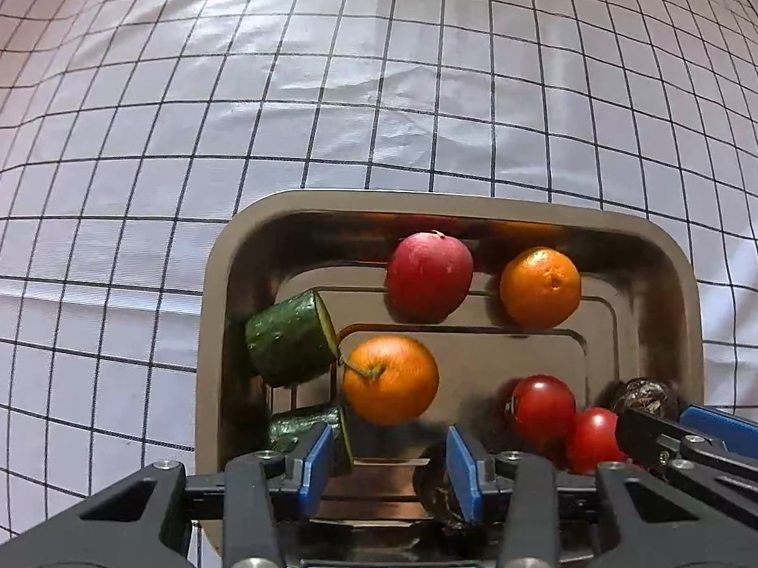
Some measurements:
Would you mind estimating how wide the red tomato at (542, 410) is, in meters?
0.03 m
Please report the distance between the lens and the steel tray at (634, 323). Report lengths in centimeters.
25 cm
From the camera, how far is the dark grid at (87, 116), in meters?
0.25 m
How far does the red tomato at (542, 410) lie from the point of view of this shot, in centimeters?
21 cm
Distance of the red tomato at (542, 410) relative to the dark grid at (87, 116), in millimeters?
344 mm
